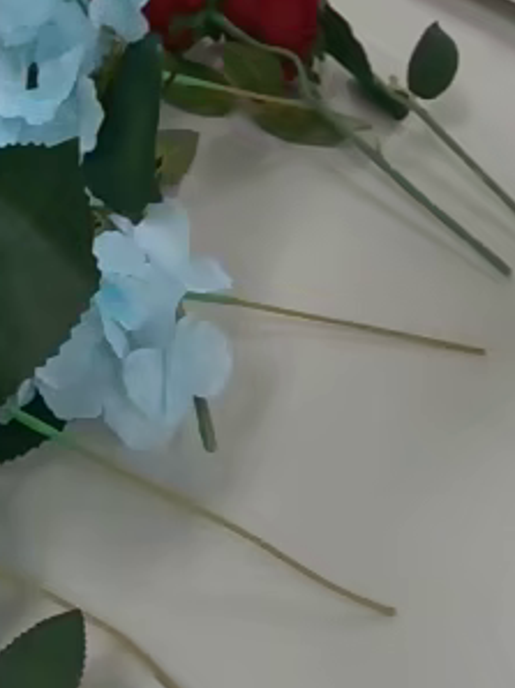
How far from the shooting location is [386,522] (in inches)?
16.88

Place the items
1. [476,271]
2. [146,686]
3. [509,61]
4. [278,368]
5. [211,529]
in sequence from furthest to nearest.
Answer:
[509,61], [476,271], [278,368], [211,529], [146,686]

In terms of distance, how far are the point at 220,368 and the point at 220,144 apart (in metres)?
0.206

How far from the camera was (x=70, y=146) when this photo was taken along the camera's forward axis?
301mm

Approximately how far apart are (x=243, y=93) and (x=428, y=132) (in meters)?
0.136

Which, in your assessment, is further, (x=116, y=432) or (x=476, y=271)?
(x=476, y=271)

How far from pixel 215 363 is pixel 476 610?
0.538 ft

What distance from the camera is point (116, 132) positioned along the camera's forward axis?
0.380m

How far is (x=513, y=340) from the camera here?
517mm

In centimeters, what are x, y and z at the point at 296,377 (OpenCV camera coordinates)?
(2.0, 1.7, 46.6)

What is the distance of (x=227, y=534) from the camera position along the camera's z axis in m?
0.406

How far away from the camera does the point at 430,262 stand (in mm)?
539

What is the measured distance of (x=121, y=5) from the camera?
0.389m

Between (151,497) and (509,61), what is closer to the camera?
(151,497)

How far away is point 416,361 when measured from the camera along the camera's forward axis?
0.491m

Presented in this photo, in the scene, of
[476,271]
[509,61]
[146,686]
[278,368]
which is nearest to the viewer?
[146,686]

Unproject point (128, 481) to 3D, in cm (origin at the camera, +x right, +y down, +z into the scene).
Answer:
(-5.8, 6.2, 41.0)

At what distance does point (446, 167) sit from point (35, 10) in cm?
30.4

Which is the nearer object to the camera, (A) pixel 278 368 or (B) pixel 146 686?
(B) pixel 146 686

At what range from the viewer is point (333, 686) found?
0.378 m

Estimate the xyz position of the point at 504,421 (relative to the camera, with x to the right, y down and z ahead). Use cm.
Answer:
(13.1, 4.1, 48.1)

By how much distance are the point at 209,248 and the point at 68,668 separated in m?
0.252

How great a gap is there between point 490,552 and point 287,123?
0.294 m
